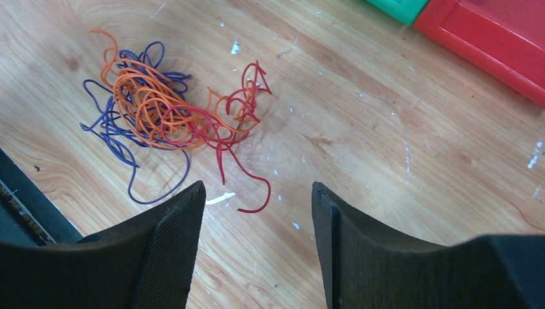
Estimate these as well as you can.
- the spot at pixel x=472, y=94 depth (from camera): 8.5 inches
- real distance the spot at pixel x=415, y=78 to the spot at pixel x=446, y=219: 4.4 inches
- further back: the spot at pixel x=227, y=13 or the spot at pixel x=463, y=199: the spot at pixel x=227, y=13
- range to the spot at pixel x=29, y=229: 10.8 inches
